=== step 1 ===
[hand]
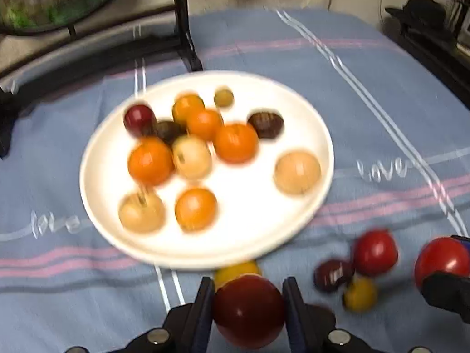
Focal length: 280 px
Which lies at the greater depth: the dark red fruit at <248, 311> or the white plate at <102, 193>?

Of the dark red fruit at <248, 311> and the white plate at <102, 193>, the more distant from the viewpoint is the white plate.

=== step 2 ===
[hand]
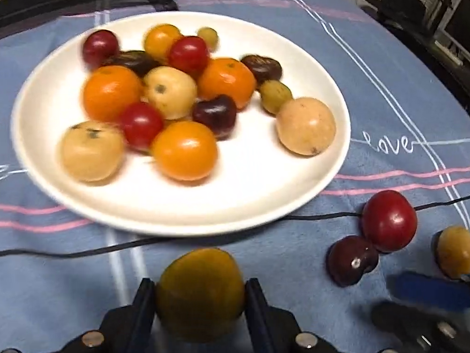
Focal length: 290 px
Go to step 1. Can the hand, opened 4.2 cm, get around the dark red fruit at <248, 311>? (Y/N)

Y.

